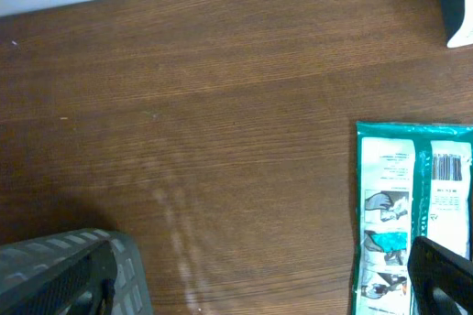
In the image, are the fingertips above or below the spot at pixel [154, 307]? In the image, the fingertips are above the spot at pixel [154, 307].
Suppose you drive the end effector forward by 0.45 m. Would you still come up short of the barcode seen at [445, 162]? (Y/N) N
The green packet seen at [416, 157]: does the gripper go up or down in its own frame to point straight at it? The gripper should go down.
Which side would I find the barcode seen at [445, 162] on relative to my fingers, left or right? Right for the barcode seen at [445, 162].
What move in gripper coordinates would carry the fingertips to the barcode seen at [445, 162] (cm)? You'd move 21.1 cm to the right, 9.2 cm down and 23.4 cm forward.
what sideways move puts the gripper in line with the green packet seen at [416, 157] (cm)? Just about 17.8 cm to the right.
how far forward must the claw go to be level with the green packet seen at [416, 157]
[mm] 237 mm more.
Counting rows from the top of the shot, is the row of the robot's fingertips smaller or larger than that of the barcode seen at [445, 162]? The row number is larger for the robot's fingertips.
